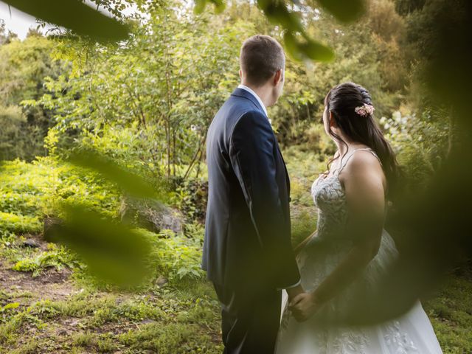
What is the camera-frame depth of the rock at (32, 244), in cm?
347.1
